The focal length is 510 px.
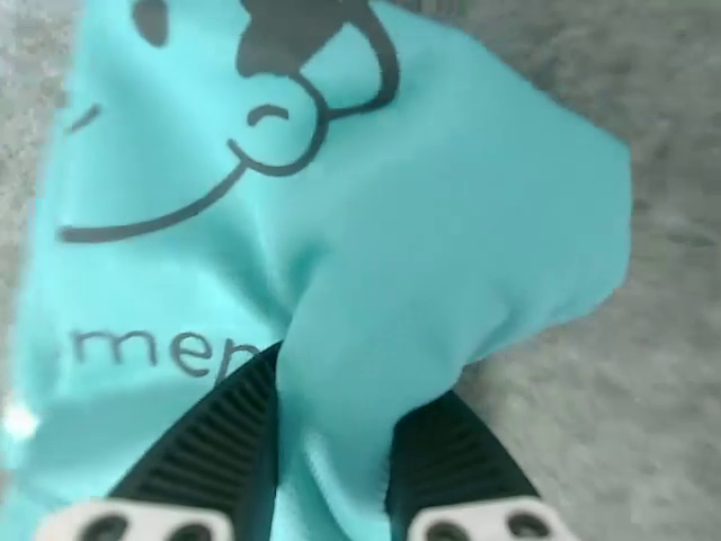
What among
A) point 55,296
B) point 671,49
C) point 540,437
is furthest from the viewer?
point 540,437

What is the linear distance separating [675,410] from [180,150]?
0.161m

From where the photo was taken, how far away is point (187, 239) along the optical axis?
5.28 inches

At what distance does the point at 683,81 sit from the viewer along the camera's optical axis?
12.2 cm

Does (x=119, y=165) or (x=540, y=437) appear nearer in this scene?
(x=119, y=165)

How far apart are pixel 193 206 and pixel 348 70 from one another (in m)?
0.053

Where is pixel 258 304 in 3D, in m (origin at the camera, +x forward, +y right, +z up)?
(0.136, -0.030, -0.009)

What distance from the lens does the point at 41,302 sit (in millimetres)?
146

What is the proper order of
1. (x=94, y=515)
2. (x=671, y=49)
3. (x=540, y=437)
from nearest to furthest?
(x=94, y=515)
(x=671, y=49)
(x=540, y=437)

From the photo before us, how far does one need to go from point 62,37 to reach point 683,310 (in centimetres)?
18.1

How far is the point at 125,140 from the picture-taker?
0.127 m

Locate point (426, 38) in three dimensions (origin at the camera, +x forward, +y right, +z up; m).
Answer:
(0.112, 0.012, 0.051)

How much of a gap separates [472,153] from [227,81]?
0.196 feet

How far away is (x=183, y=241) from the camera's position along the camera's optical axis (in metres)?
0.134

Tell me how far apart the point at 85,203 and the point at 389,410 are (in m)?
0.095

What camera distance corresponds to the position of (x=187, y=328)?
0.466 ft

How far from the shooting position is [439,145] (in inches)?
4.41

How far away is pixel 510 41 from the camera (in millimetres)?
121

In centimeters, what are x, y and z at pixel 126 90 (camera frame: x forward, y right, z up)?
(12.4, -5.9, 4.4)

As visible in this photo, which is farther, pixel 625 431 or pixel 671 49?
pixel 625 431

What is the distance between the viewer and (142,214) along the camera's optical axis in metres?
0.133

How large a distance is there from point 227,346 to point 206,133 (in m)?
0.058

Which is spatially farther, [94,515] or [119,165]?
[119,165]
